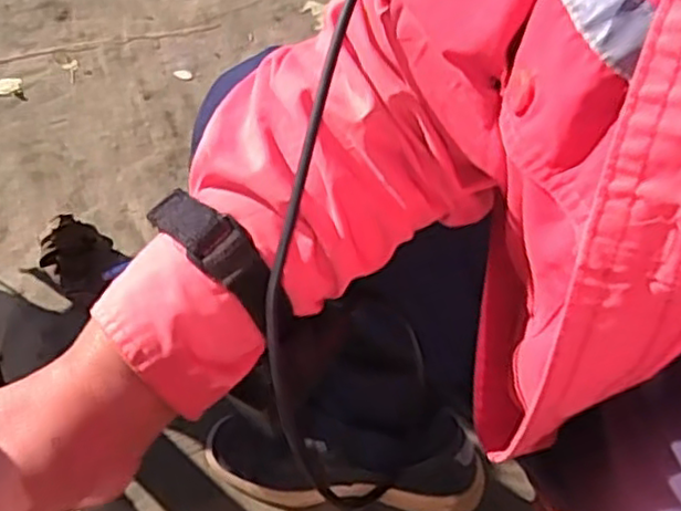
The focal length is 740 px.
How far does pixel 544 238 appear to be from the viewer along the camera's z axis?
27.3 centimetres

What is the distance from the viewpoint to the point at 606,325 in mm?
222

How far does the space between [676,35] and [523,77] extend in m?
0.074

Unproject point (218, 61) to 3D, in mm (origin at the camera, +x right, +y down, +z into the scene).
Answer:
(-210, -333, 1229)

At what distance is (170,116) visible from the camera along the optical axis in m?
1.106

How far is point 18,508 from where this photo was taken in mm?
274

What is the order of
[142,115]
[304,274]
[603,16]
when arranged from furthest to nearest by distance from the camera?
[142,115] > [304,274] > [603,16]

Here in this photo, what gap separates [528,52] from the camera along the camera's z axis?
248mm

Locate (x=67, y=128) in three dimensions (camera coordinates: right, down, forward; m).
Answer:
(-0.414, -0.192, 1.064)

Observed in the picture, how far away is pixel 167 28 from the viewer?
50.13 inches

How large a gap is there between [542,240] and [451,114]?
66 millimetres

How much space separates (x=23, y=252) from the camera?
2.914 feet

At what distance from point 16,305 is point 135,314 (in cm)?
61.7

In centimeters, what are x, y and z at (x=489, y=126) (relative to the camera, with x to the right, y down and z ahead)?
(5.7, -5.1, 30.0)

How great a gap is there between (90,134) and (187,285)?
0.833m

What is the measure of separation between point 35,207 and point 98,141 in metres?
0.154

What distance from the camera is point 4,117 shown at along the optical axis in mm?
1057

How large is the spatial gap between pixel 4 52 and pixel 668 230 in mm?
1206

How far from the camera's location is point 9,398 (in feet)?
0.954

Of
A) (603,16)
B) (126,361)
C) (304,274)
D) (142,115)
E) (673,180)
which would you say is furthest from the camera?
(142,115)

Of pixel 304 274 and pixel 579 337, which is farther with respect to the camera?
pixel 304 274

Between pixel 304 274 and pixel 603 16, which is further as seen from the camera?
pixel 304 274

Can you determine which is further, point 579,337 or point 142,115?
point 142,115
